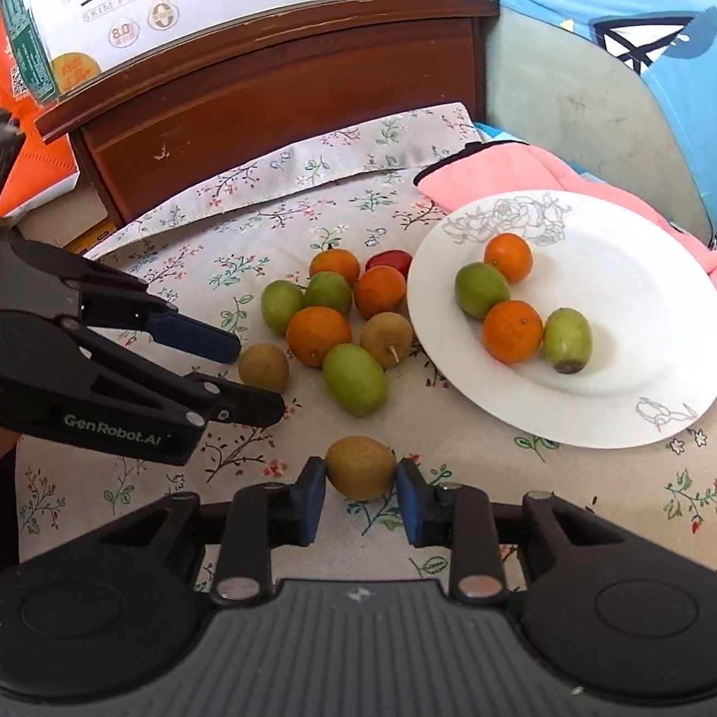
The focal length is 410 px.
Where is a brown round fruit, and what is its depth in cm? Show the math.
Position in the image: (360, 466)
Endpoints: (354, 501), (365, 437)
Span in pixels = sqrt((365 - 354)^2 + (501 - 437)^2) = 65 px
True span ≈ 2.3 cm
Distance from the camera = focal length * true span / span in pixels = 410 * 2.3 / 65 = 14.5 cm
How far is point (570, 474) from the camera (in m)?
0.164
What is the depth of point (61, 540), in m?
0.177
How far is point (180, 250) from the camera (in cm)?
34.1
